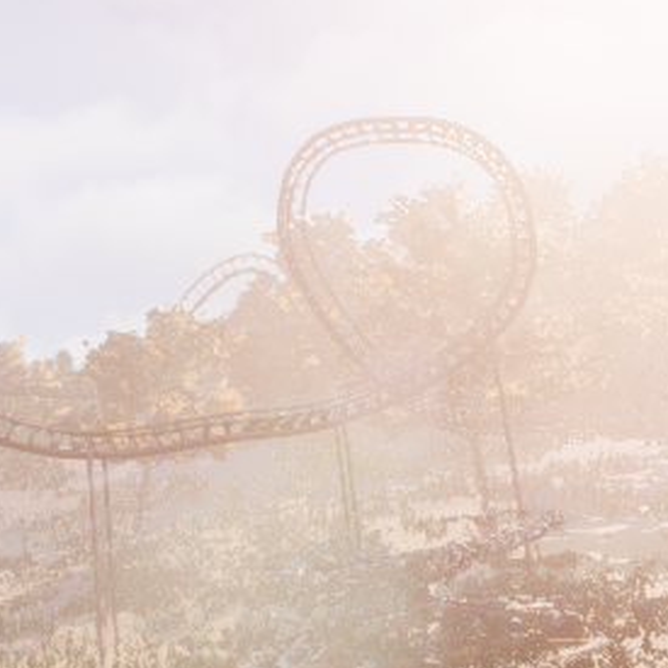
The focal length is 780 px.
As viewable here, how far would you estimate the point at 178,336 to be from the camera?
5510cm

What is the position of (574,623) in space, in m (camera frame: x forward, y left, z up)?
(24.93, -7.99, -9.43)

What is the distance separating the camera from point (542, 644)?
24126 mm

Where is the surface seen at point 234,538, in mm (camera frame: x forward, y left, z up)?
(55484, 6264, -13868)

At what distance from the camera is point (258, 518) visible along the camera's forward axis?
195 ft

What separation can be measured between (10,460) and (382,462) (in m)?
36.1

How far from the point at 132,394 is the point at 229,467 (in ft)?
66.7

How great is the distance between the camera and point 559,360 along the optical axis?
4695 cm

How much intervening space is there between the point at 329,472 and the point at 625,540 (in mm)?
35358

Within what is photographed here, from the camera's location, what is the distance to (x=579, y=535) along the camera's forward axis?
44156mm

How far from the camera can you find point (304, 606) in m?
38.4

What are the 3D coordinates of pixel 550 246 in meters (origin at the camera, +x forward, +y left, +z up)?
(50.37, -14.75, 5.86)

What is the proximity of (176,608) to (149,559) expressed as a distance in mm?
10790

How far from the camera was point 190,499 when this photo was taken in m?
66.3

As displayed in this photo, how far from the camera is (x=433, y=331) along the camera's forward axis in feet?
155

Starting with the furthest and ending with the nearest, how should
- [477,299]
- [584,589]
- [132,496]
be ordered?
[132,496] → [477,299] → [584,589]

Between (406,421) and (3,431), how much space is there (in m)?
40.1

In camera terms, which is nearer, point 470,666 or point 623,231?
point 470,666

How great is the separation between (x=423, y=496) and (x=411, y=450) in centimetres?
2103

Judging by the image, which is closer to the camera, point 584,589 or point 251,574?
point 584,589

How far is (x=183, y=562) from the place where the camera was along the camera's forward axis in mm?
51146

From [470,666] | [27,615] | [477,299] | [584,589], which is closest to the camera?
[470,666]
